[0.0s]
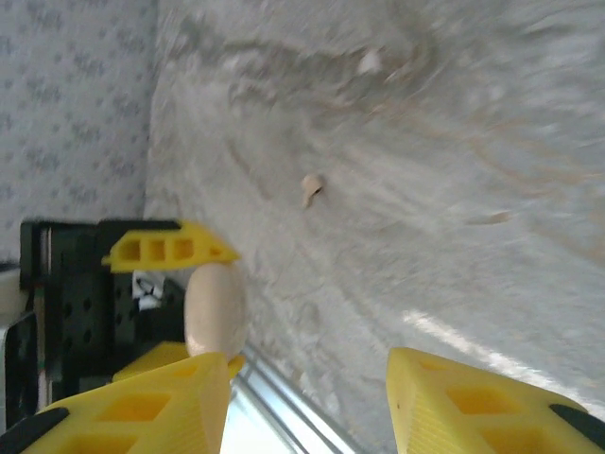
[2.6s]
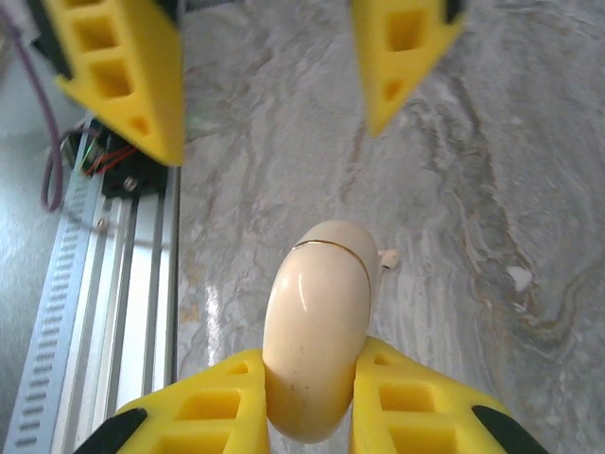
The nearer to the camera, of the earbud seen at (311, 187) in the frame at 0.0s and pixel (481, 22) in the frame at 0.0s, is pixel (481, 22) in the frame at 0.0s.
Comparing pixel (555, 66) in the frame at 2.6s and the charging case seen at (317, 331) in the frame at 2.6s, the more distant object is pixel (555, 66) in the frame at 2.6s.
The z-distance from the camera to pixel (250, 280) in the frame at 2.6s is 33.3 cm.
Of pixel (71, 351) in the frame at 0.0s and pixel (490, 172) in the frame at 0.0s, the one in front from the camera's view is pixel (71, 351) in the frame at 0.0s.
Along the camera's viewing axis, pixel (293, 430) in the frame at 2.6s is 8.2 cm out.
